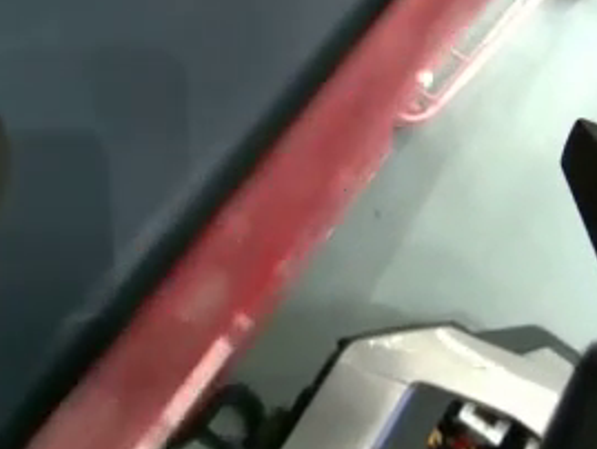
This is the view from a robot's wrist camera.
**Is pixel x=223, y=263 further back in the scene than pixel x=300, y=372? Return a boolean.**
False

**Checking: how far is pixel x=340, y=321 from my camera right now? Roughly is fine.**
1.2 m.

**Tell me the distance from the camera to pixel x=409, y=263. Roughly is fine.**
1.2 m.

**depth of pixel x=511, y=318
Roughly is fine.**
1.3 m.

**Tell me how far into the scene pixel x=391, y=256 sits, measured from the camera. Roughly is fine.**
1.2 m.

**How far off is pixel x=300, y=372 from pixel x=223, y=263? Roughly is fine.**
1.0 m.

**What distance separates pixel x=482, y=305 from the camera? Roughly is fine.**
1.3 m.

